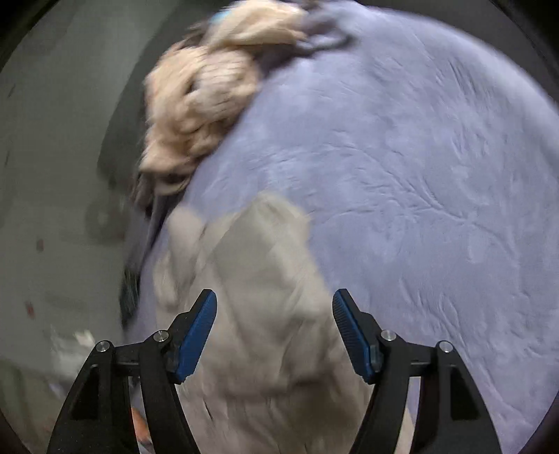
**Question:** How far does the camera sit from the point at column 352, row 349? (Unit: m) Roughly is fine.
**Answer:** 0.08 m.

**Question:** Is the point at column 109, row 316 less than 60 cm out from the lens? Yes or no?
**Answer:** No.

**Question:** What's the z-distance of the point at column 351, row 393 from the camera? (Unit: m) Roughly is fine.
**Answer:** 0.10 m.

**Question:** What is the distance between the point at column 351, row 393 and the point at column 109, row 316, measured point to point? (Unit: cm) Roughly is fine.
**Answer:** 204 cm.

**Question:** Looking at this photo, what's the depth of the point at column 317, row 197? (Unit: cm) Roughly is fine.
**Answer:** 18 cm.

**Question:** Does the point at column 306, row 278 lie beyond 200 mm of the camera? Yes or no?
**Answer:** No.

